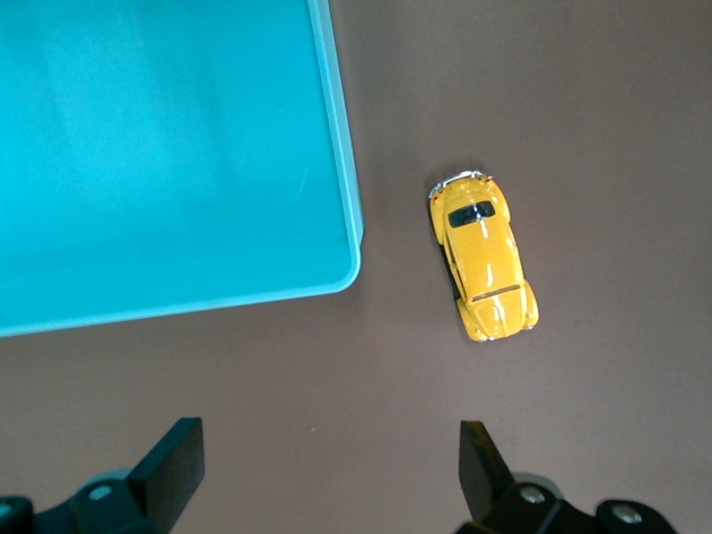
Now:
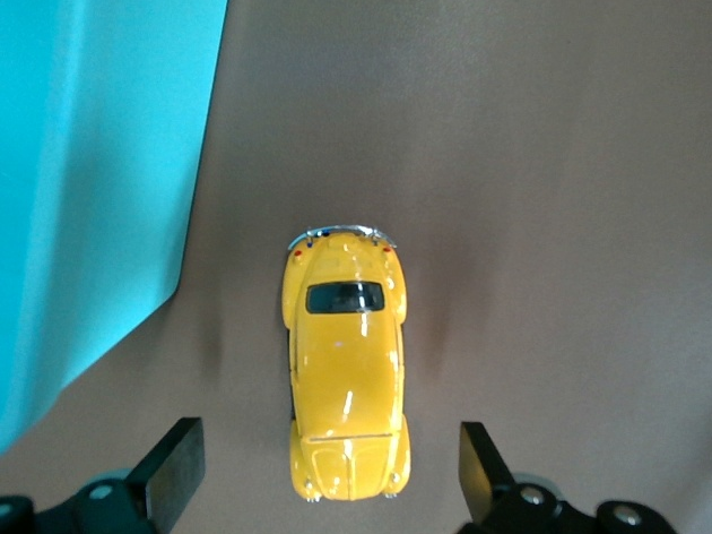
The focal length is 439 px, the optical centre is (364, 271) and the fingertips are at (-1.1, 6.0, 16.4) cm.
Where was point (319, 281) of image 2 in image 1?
[452, 210]
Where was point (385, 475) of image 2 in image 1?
[523, 314]
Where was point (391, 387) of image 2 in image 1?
[511, 259]
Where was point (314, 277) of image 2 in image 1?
[449, 208]
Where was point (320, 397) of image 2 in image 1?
[472, 272]
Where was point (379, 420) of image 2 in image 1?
[509, 279]
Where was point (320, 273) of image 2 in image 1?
[451, 205]
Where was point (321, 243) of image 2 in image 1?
[447, 189]
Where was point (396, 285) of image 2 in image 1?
[498, 199]
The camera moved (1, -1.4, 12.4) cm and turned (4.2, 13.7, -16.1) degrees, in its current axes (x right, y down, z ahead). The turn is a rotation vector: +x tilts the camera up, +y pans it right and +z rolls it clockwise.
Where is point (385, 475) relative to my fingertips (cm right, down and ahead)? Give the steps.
Same point in image 1: (523, 314)
Lens distortion: small
Without the rotation = (523, 314) rotated by (-4.2, -13.7, 16.1) degrees = (393, 370)
Shift in y = 370 - 475 = -105 px
Pixels from centre = 370 - 271 = 99 px
Depth = (focal length * move down - pixels from centre * move ahead) / shift = (439 * (-1.4) - 99 * 12.4) / (-105) = (-614.6 - 1227.6) / (-105) = -1842.2 / (-105) = 17.5 cm
Right of the camera = (x - centre x) * depth / focal length = (385 - 364) * 17.5 / 439 = 0.8 cm
Down from the camera = (y - centre y) * depth / focal length = (475 - 271) * 17.5 / 439 = 8.1 cm
From the fingertips = (right, down, depth) - fingertips = (0.8, 8.1, 17.5) - (-1.1, 6.0, 16.4) = (1.9, 2.1, 1.1) cm
Between the fingers? no
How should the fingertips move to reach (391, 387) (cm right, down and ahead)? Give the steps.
Same point in image 1: (511, 259)
Lens distortion: small
Without the rotation = (511, 259) rotated by (-4.2, -13.7, 16.1) degrees = (396, 316)
Shift in y = 316 - 387 = -71 px
Pixels from centre = 316 - 271 = 45 px
Depth = (focal length * move down - pixels from centre * move ahead) / shift = (439 * (-1.4) - 45 * 12.4) / (-71) = (-614.6 - 558) / (-71) = -1172.6 / (-71) = 16.5 cm
Right of the camera = (x - centre x) * depth / focal length = (391 - 364) * 16.5 / 439 = 1.0 cm
Down from the camera = (y - centre y) * depth / focal length = (387 - 271) * 16.5 / 439 = 4.4 cm
From the fingertips = (right, down, depth) - fingertips = (1.0, 4.4, 16.5) - (-1.1, 6.0, 16.4) = (2.1, -1.6, 0.1) cm
Between the fingers? maybe
